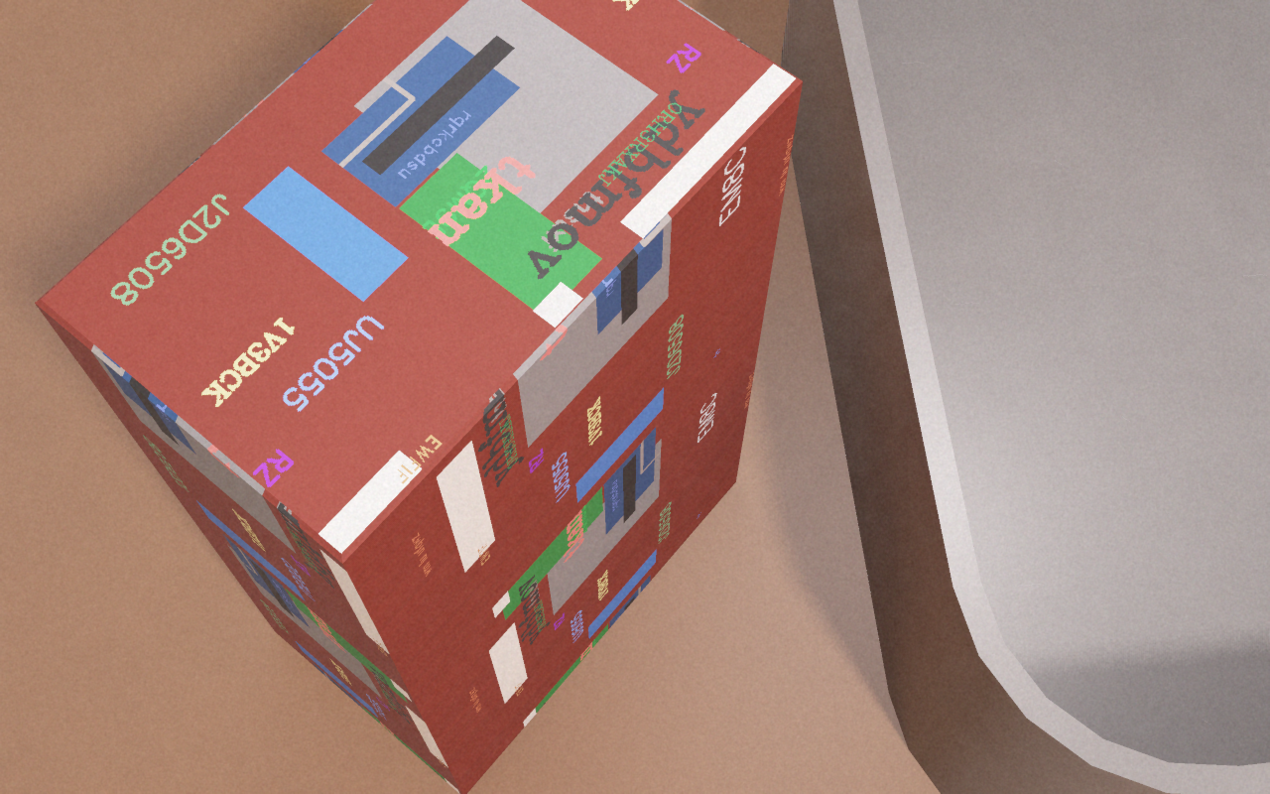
### Determine the distance from the box near <454, 339> to pixel <967, 85>.
around 0.251 metres

### Depth-wise, which is further back, pixel <1074, 367> or the box near <454, 339>?
pixel <1074, 367>

### Looking from the camera, how much further away is pixel <979, 94> than pixel <887, 761>?
around 0.072 metres

### Which has more distance from the camera: pixel <317, 593> or pixel <865, 388>?
pixel <865, 388>

### In this picture, how far from the camera is pixel <967, 85>?
around 0.422 metres

### Next, the distance between pixel <1082, 470> and pixel <979, 94>.
around 0.110 metres

### Guess how far pixel <1082, 470> is from the lens.
around 0.375 metres

